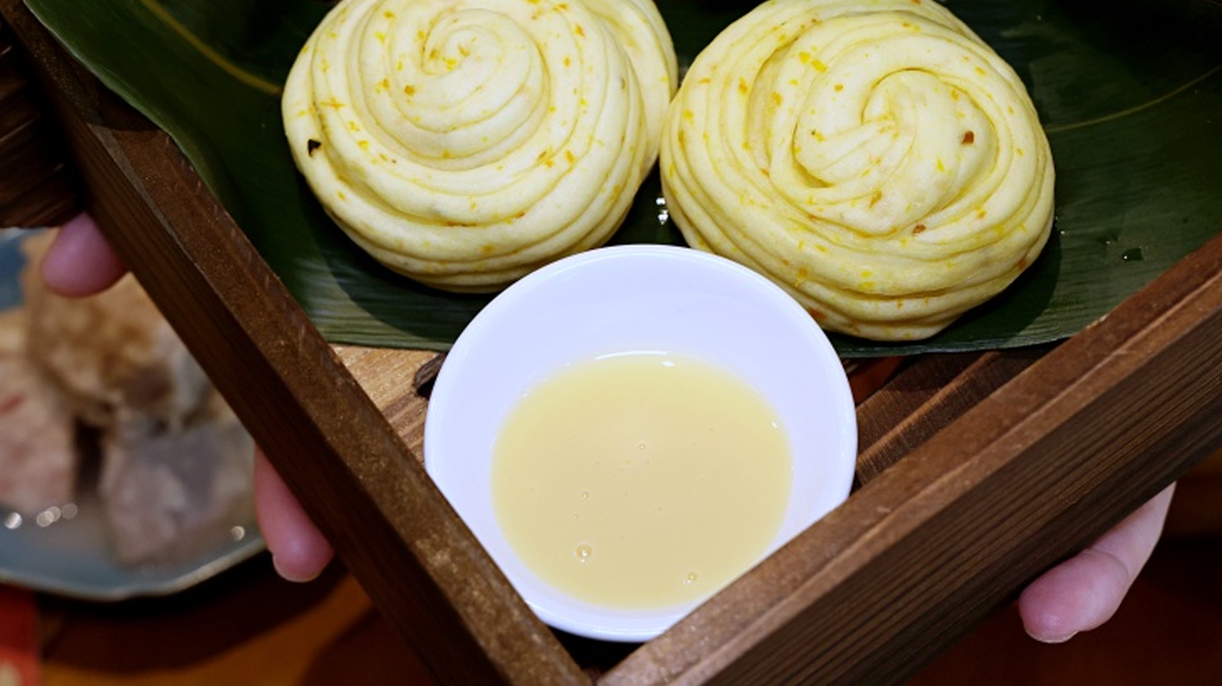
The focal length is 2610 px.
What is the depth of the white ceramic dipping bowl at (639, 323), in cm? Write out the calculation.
Edge pixels: (478, 542), (802, 308)
Physical size ≈ 7.8 cm
Size in the image = sqrt((802 - 478)^2 + (542 - 308)^2) = 400 px
Distance from the camera = focal length * physical size / size in the image = 2610 * 7.8 / 400 = 50.9 cm
